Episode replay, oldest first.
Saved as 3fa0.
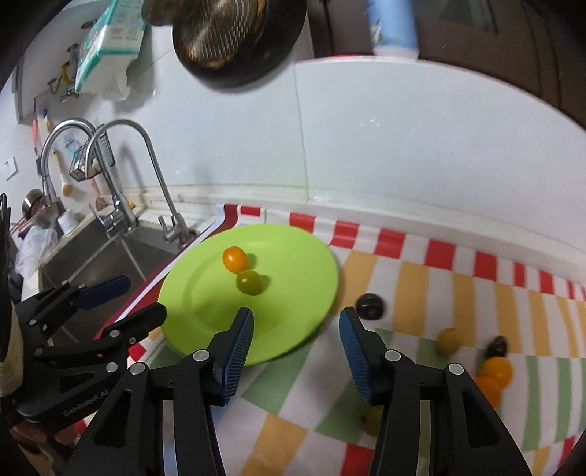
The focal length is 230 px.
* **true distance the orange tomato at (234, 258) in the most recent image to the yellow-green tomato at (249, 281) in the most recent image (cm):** 4
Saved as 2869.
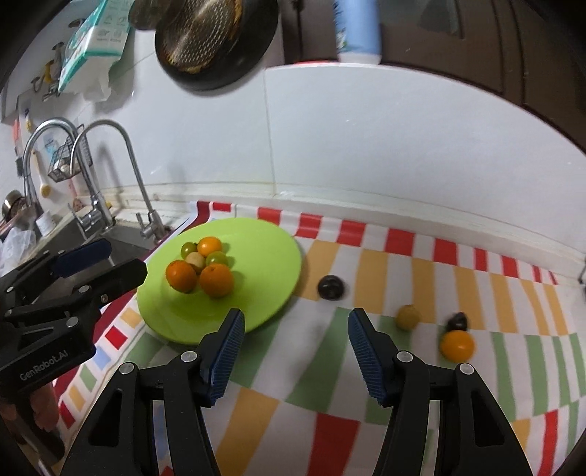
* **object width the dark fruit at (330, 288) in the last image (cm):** 3
